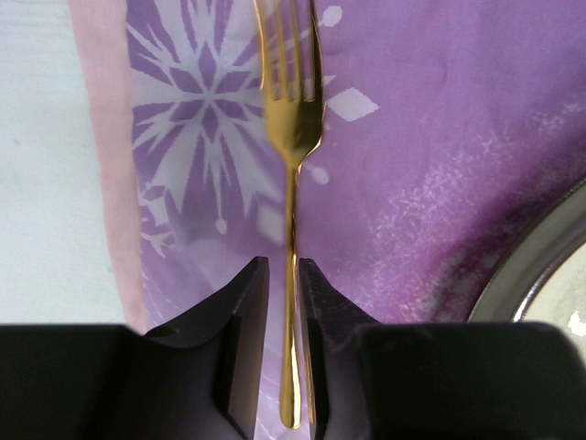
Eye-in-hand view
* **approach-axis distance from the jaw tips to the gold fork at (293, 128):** 3 cm
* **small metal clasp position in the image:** Not in the image
